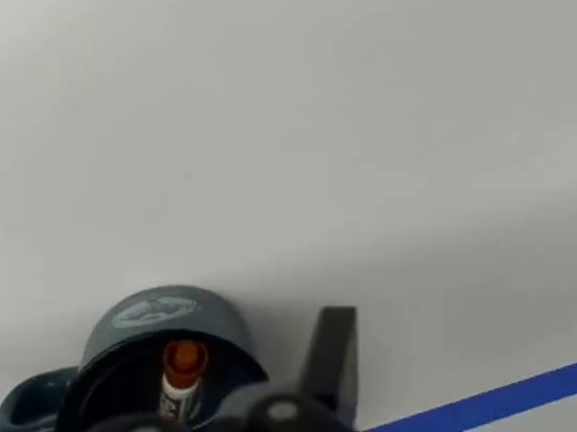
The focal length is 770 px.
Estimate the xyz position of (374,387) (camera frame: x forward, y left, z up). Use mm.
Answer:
(491, -55, -111)

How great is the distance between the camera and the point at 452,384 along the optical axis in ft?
1.635

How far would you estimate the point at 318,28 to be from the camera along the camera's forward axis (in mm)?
440

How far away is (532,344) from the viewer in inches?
19.74

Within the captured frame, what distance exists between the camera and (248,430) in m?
0.113

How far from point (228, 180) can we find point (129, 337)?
11.9cm

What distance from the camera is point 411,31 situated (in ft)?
1.467

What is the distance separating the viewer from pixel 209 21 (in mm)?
432

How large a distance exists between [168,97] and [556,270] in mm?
268

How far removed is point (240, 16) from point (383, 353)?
22.1 centimetres

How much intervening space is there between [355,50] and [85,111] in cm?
15.0

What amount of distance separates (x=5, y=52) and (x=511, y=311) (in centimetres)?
33.1

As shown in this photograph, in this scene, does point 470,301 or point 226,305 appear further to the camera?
point 470,301

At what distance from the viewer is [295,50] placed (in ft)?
1.446

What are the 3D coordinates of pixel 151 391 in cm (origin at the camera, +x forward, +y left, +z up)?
(39.6, 6.7, -8.8)

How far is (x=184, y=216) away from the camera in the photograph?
45.2 cm

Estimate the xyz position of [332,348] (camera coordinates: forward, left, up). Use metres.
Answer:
(0.136, -0.008, -0.024)

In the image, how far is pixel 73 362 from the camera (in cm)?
45.9

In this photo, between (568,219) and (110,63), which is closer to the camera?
(110,63)

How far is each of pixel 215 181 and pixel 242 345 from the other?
4.19 inches

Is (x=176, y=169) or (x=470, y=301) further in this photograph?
(x=470, y=301)
